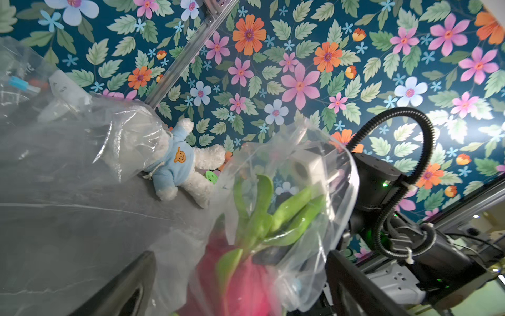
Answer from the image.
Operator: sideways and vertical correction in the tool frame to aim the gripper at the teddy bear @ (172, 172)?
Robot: Left by 17.8 cm, then down by 14.0 cm
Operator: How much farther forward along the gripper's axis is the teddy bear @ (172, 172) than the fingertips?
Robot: Around 31.7 cm
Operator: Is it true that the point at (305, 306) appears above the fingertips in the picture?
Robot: No
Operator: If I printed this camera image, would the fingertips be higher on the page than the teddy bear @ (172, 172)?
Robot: No
